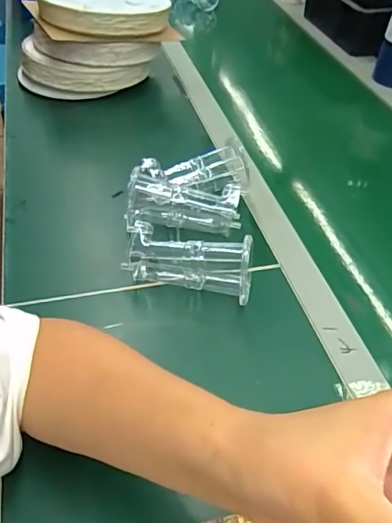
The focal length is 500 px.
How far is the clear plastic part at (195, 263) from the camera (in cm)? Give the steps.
Edges: (122, 265), (250, 282)
Real size ~ 13.3 cm
Size in the image = sqrt((250 - 122)**2 + (282 - 265)**2) = 129 px
Depth = focal length * real size / size in the image = 500 * 13.3 / 129 = 51.6 cm
